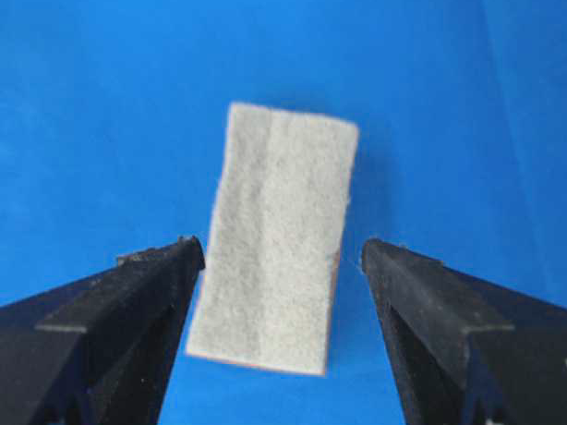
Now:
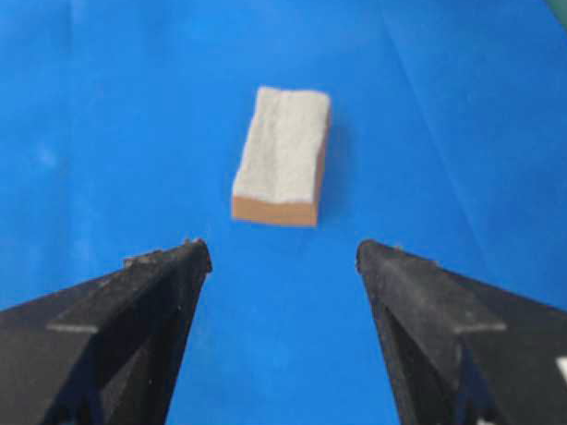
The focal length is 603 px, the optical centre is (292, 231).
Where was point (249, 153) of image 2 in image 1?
[215, 265]
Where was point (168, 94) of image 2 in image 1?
[75, 82]
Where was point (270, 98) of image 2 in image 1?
[251, 129]
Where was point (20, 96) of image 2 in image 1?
out of view
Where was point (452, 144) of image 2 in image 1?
[551, 206]
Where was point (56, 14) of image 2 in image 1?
out of view
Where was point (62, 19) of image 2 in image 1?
out of view
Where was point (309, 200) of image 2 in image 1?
[316, 374]
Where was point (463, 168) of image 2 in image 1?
[563, 258]
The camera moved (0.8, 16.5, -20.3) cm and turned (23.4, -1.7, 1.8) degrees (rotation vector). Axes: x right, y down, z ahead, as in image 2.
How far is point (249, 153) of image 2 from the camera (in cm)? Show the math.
Match in image 1: (215, 265)
Lens distortion: small
Corrected for the turn = (215, 265) rotated by (-23.4, 1.7, -1.8) degrees = (231, 535)
Disparity in y = 535 − 153 = 382 px
Pixels from centre = 535 − 231 = 304 px
Depth = (focal length × move down − pixels from centre × move ahead) ÷ disparity = (603 × 16.5 − 304 × (-20.3)) ÷ 382 = (9949.5 − (-6171.2)) ÷ 382 = 16120.7 ÷ 382 = 42.2 cm
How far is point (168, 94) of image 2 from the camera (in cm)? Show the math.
Match in image 1: (75, 82)
Lens distortion: small
Corrected for the turn = (75, 82) rotated by (-23.4, 1.7, -1.8) degrees = (97, 339)
Disparity in y = 339 − 94 = 245 px
Pixels from centre = 339 − 231 = 108 px
Depth = (focal length × move down − pixels from centre × move ahead) ÷ disparity = (603 × 16.5 − 108 × (-20.3)) ÷ 245 = (9949.5 − (-2192.4)) ÷ 245 = 12141.9 ÷ 245 = 49.6 cm
